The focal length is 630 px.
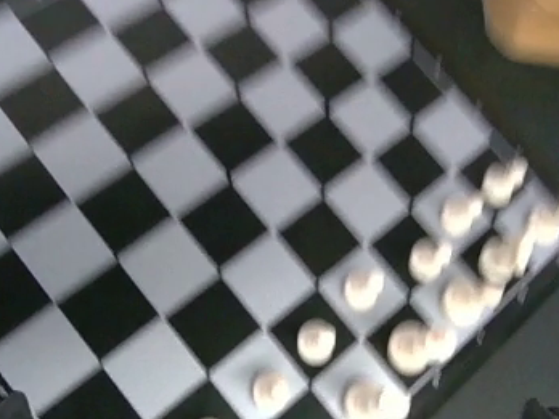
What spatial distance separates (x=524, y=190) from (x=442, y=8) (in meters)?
0.12

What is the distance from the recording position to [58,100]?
0.951 feet

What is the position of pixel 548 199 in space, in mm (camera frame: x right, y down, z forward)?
(140, -5, 329)

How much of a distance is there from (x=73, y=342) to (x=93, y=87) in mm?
118

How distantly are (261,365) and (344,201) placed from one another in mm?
87

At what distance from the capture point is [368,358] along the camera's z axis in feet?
0.92

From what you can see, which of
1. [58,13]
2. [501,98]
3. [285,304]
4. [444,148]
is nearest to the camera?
[285,304]

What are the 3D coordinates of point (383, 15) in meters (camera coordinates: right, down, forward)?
(0.056, -0.105, 0.343)

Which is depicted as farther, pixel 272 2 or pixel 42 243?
pixel 272 2

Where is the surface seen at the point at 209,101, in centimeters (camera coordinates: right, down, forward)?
(-3.4, -5.2, 30.5)

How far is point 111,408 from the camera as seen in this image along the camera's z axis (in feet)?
0.83

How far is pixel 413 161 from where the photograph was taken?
319 millimetres

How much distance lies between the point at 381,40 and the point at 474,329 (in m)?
0.16

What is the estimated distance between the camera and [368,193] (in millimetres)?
307

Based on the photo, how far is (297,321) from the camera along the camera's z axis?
280 millimetres

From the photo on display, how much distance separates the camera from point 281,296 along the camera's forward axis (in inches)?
11.13

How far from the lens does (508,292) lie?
30.7 centimetres

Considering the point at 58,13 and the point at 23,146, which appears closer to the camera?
the point at 23,146

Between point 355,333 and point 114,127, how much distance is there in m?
0.14

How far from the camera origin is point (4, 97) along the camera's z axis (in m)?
0.28

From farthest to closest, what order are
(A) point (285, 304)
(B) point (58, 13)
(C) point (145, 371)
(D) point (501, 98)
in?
1. (D) point (501, 98)
2. (B) point (58, 13)
3. (A) point (285, 304)
4. (C) point (145, 371)

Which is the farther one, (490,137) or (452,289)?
(490,137)

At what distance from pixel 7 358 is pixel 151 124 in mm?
120
